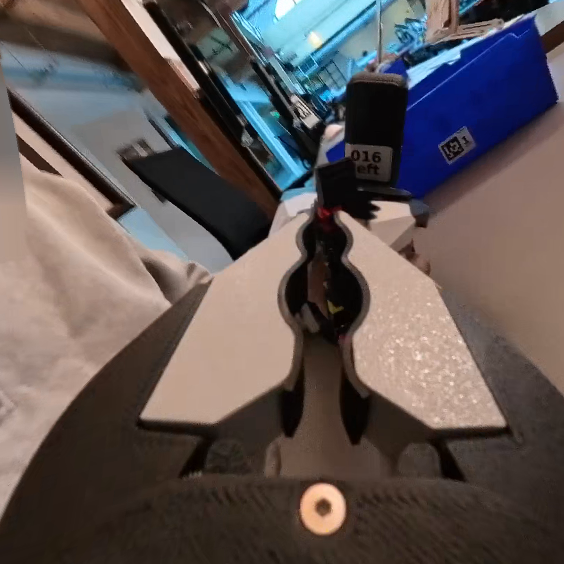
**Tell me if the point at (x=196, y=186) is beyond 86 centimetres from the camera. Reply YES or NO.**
YES

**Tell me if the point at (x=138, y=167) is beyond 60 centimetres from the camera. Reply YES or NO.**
YES

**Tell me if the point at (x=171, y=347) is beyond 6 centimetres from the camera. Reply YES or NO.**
YES

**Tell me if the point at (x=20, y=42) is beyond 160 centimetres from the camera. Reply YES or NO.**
YES

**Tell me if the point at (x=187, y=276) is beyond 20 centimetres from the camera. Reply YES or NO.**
YES

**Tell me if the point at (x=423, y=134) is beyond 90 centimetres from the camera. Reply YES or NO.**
NO

